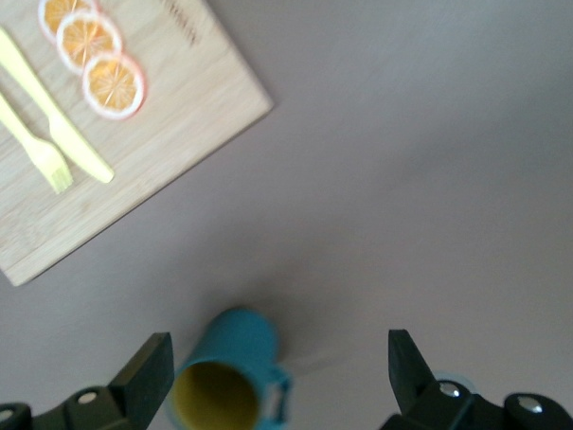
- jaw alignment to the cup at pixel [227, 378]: 6.2cm left, 12.8cm down
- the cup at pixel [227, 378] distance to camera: 34.9cm
